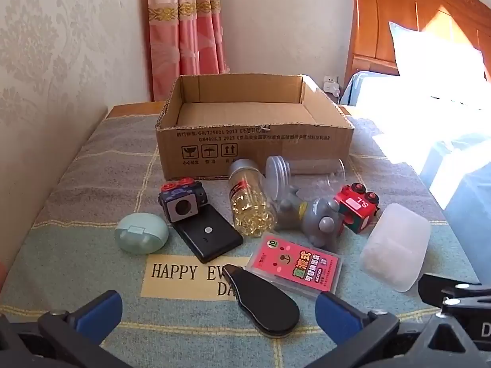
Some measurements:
If a spotlight sweeping sideways lit the pink card pack first and then the black power bank, which way was it moving, left or right?
(A) left (B) right

(A) left

Drawing a vertical divider line midway between the black power bank and the red toy train, which side of it is the red toy train on, left or right?
(A) right (B) left

(A) right

Which half of the photo, left or right, would you crop off to keep the red toy train?
(A) right (B) left

(B) left

For the slowest grab of the mint oval case near [141, 233], should the gripper parked at the left or right edge of the picture be used?
(A) left (B) right

(B) right

